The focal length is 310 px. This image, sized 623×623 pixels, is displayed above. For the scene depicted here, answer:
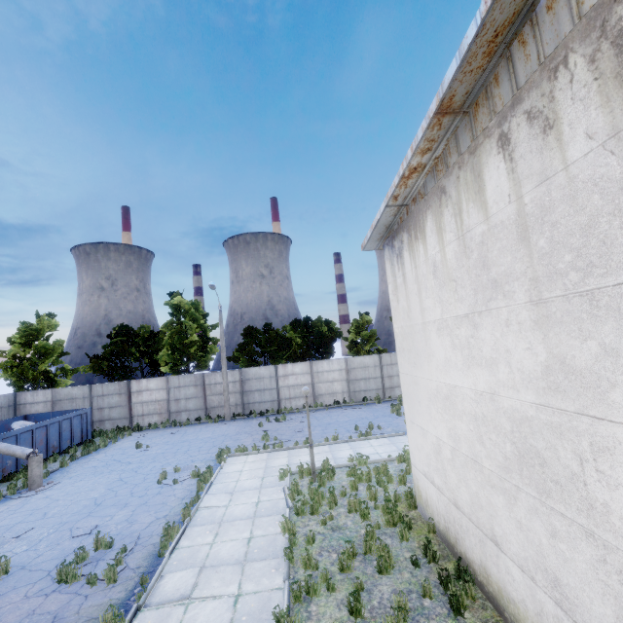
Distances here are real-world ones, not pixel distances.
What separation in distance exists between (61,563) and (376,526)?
7.79 m

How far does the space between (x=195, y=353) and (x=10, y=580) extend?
19.1 meters

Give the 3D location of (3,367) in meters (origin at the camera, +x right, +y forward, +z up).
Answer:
(-23.91, 24.17, -4.34)

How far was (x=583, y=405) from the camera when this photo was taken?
11.5ft

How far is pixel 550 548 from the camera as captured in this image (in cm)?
418

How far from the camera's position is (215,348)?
30.0m

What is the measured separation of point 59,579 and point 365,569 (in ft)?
23.8

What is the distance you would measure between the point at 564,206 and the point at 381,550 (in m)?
7.54

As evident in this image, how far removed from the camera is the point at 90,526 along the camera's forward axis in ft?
32.9

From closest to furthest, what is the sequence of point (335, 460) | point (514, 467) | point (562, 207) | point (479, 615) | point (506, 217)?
point (562, 207), point (506, 217), point (514, 467), point (479, 615), point (335, 460)

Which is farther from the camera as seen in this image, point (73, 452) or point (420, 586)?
point (73, 452)

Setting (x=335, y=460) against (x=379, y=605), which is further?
(x=335, y=460)

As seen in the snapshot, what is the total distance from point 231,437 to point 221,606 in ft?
43.1

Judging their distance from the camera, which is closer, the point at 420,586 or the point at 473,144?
the point at 473,144

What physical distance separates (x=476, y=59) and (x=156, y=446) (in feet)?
71.4

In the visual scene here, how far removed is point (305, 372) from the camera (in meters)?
25.7

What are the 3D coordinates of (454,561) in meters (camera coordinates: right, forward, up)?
(3.15, 6.89, -5.52)

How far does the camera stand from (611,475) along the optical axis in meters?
3.26

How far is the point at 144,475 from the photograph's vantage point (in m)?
14.0

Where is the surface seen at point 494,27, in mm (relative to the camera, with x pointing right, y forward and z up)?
(2240, 3803, 3464)

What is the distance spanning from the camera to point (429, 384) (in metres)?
7.44

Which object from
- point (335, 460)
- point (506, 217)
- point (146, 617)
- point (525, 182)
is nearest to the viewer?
point (525, 182)

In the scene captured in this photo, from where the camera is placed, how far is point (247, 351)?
90.4 ft
